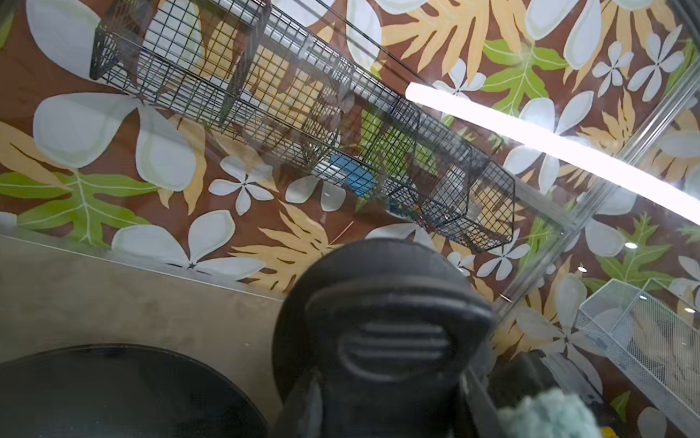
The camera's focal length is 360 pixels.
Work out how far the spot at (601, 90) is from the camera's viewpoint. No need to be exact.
Close to 65 cm.
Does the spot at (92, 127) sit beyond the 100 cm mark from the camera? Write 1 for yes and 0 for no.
0
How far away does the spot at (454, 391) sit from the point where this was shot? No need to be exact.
Roughly 9 cm from the viewpoint.
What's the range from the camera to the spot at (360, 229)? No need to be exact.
That's 71 cm.
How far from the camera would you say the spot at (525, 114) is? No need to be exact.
It's 64 cm away.
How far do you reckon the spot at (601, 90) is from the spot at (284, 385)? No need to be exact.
It comes to 81 cm.
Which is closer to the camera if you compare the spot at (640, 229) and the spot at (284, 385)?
The spot at (284, 385), I think.
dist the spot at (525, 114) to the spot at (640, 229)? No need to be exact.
About 36 cm apart.
